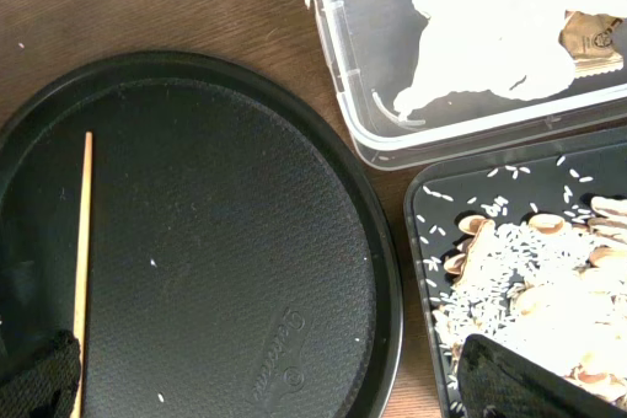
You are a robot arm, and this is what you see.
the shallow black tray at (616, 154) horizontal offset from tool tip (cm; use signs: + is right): 21
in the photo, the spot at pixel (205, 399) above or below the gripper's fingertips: below
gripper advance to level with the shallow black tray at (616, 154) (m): 0.16
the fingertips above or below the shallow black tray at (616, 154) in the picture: below
